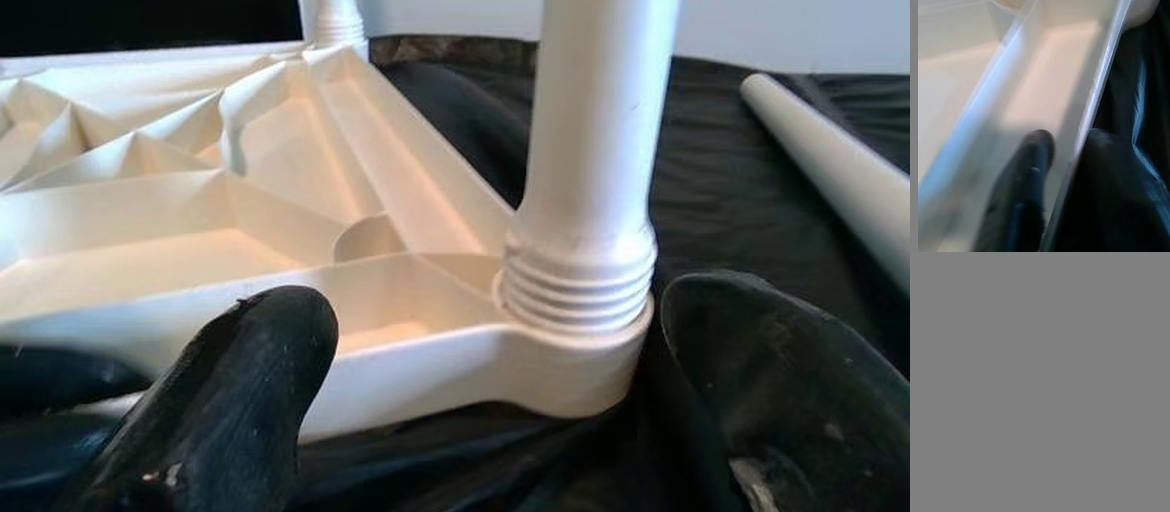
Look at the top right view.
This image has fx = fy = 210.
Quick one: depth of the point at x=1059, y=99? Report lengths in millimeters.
135 millimeters
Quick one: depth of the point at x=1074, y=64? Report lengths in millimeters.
146 millimeters
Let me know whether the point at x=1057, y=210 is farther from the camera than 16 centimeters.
no
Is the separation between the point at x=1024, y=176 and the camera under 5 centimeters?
no
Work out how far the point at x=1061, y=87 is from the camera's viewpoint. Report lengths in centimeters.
13.9 centimeters
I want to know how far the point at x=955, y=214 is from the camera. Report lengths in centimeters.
10.4 centimeters
